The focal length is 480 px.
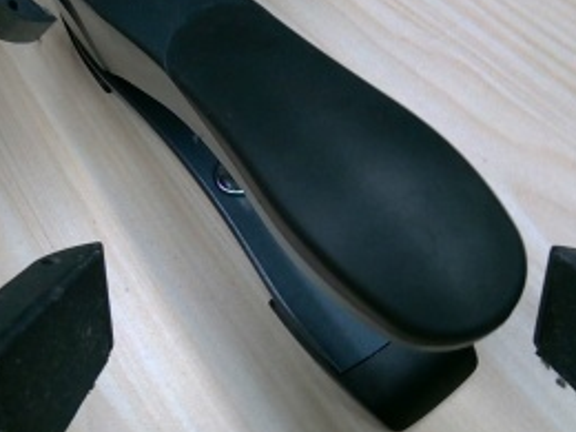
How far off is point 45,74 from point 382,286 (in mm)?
224

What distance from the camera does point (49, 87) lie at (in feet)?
0.769

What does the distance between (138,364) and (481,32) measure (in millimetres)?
202

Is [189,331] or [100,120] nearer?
[189,331]

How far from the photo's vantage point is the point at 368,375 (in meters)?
0.153

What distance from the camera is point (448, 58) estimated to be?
214 millimetres

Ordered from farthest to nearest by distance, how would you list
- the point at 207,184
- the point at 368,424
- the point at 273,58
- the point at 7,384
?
the point at 207,184
the point at 368,424
the point at 273,58
the point at 7,384

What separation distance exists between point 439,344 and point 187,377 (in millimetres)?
120

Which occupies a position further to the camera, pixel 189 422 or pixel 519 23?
pixel 519 23

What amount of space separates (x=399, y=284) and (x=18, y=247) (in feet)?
0.594

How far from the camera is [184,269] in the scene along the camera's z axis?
0.190 metres

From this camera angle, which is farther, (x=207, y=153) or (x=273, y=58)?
(x=207, y=153)

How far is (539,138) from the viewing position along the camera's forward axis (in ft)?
0.640

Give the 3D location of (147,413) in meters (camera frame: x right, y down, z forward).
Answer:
(-0.051, 0.072, 0.170)

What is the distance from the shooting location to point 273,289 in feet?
0.550

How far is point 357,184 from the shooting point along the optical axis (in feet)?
0.291

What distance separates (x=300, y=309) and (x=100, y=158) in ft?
0.386

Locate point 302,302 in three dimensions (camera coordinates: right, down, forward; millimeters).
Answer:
(5, 30, 163)

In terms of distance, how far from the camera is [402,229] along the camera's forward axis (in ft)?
0.276

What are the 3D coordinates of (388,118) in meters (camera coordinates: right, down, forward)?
(0.019, -0.019, 0.095)

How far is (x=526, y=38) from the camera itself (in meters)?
0.214

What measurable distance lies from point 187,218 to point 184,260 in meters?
0.018

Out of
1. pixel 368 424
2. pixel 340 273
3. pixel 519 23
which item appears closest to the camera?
pixel 340 273
